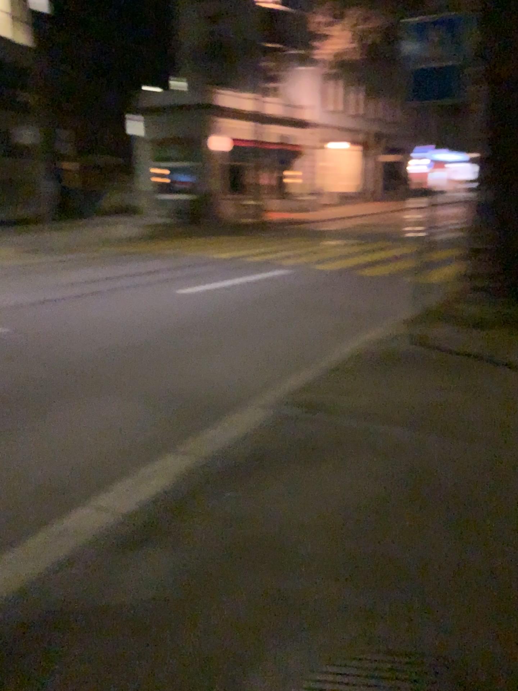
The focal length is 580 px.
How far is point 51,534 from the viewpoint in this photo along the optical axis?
2.81 meters

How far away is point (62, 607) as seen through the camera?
7.54 ft

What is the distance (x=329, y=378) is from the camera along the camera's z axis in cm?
488

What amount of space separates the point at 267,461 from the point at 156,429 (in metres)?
1.08

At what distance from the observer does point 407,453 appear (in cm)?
349

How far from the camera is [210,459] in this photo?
3.57 meters

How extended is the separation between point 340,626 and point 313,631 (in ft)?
0.34

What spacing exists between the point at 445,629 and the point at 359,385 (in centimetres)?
265

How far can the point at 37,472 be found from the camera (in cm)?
358

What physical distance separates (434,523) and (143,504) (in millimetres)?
1460

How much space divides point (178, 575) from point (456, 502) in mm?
1436

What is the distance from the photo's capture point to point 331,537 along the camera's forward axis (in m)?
2.66

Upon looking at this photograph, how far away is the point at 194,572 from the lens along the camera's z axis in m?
2.47

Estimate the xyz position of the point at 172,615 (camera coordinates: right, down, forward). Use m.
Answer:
(-0.33, 1.06, 2.22)

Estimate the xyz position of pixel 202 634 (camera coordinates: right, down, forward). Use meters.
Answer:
(-0.20, 1.08, 2.11)

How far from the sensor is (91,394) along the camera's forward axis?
191 inches

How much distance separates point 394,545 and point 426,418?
1567 mm

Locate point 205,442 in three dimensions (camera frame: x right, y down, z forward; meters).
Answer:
(-0.35, 0.70, 3.86)
